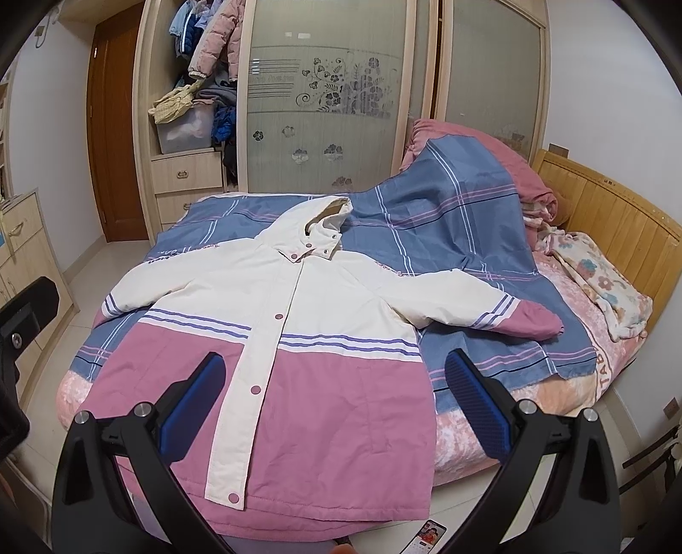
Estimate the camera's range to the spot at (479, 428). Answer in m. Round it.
0.07
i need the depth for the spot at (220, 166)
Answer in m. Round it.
1.16
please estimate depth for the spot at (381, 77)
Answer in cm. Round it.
97
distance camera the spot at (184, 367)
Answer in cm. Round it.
34
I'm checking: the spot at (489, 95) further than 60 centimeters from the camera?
Yes.
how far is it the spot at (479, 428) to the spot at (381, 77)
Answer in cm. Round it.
137
